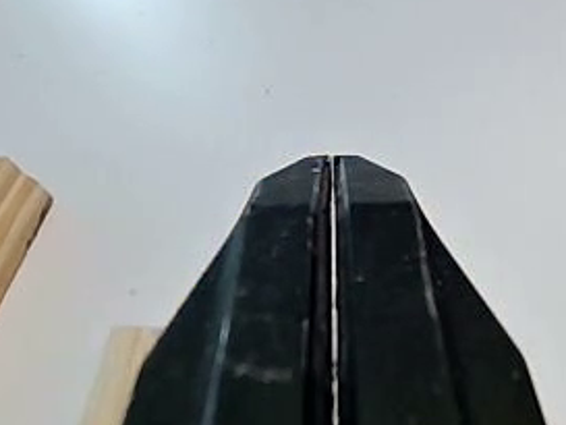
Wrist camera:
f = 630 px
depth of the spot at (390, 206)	7.8 centimetres
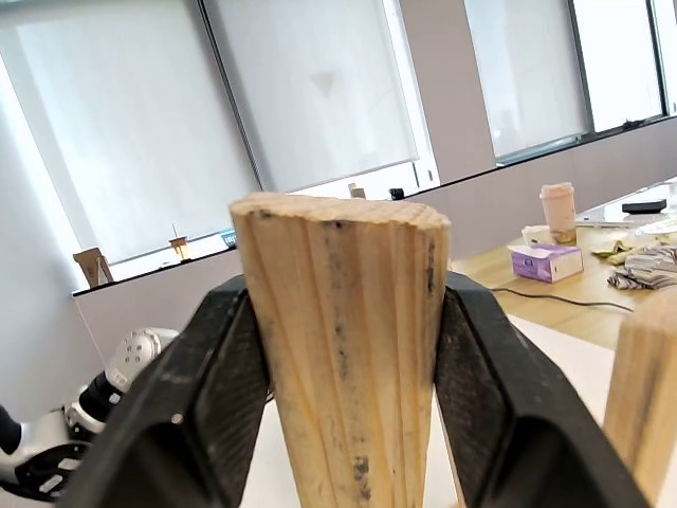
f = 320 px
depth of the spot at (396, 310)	6.8 centimetres
